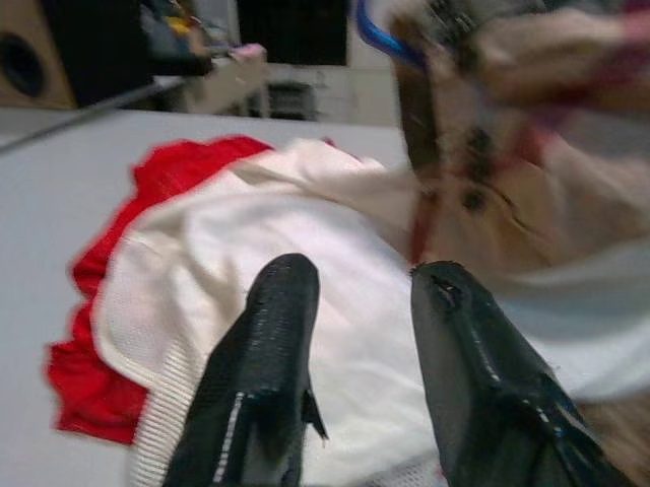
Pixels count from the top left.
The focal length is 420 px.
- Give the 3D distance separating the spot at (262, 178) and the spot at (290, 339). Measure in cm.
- ~24.9 cm
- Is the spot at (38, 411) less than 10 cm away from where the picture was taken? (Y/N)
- N
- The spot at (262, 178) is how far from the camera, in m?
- ~0.303 m
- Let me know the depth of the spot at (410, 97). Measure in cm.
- ~18.9 cm
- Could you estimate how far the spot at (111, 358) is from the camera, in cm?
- ~23.7 cm
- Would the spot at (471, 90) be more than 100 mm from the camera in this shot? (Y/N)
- Y
